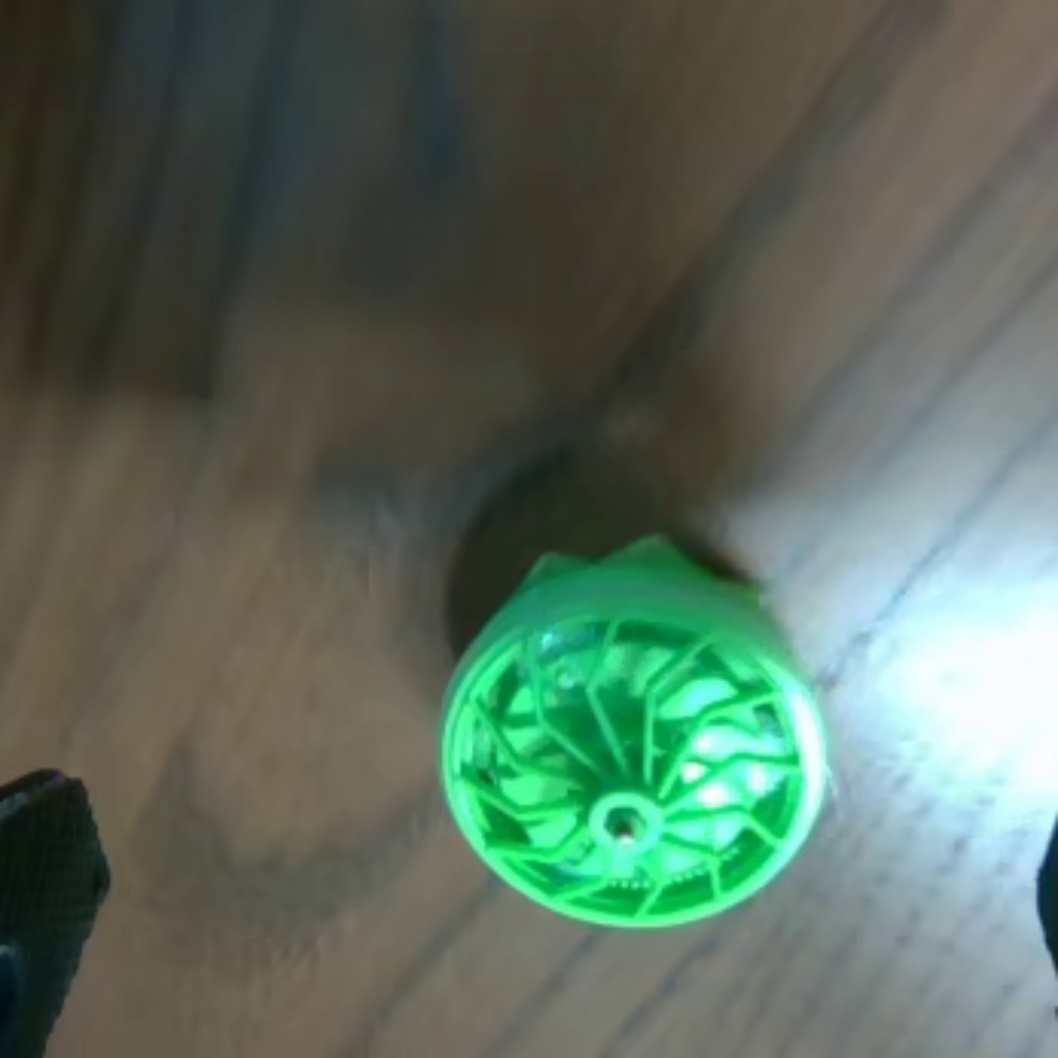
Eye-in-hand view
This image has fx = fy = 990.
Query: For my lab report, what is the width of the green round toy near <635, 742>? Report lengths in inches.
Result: It's about 1.9 in across.
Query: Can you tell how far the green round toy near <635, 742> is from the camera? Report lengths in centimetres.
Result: It's about 12.4 cm away.
